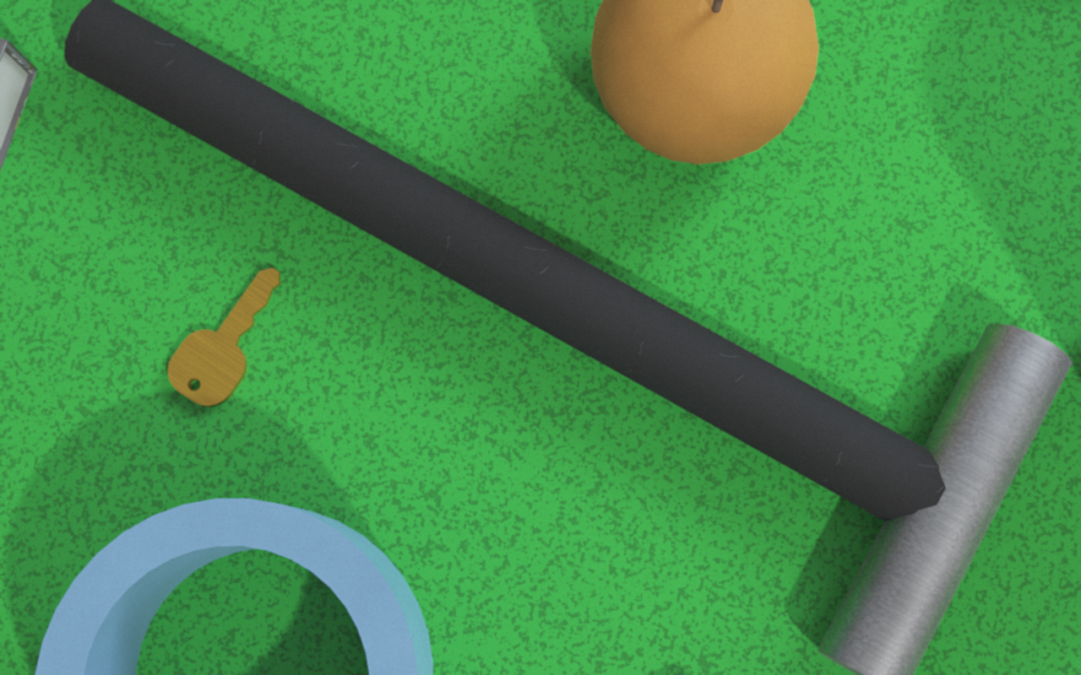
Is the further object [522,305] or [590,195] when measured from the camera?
[590,195]

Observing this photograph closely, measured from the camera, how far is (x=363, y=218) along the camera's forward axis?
0.408 meters

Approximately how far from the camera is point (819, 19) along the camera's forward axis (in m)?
0.439

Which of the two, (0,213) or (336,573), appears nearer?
(336,573)

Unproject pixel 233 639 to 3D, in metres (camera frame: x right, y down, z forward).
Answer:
(-0.092, 0.091, 0.408)

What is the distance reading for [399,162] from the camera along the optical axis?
1.349 ft

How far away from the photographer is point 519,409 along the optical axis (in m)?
0.419

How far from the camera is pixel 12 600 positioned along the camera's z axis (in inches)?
16.13

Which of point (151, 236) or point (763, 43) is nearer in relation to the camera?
point (763, 43)

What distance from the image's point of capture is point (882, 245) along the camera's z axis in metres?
0.427

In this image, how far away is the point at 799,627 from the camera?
407 mm

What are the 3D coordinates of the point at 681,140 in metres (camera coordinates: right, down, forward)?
(0.041, -0.057, 0.390)

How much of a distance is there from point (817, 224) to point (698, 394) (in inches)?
2.90

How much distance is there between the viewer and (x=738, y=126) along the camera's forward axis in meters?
0.385

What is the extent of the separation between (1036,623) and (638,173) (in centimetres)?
18.2

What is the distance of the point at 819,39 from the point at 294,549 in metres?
0.230

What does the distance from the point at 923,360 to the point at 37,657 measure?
283mm

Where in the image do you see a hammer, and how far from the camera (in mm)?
(637,335), 397 mm
